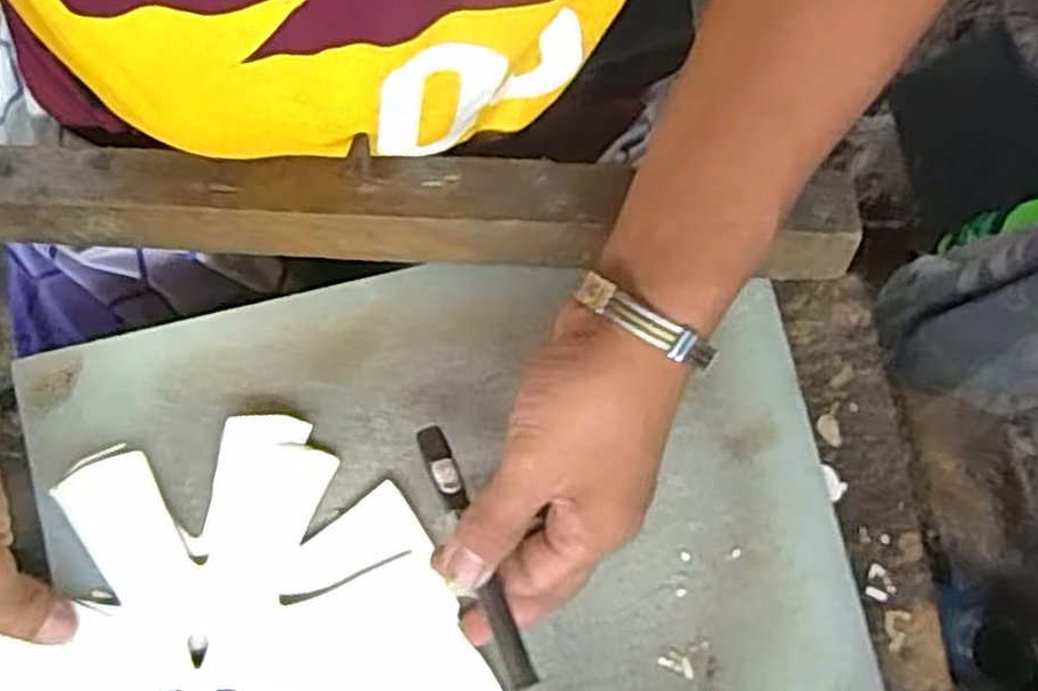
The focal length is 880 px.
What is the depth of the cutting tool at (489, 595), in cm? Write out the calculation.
Opposite edges: (425, 427), (524, 690)
Actual size across the line of sight ≈ 12.2 cm
Apparent size = √((524 - 425)² + (690 - 427)²) = 281 px
Depth = focal length · actual size / apparent size = 880 · 12.2 / 281 = 38.2 cm
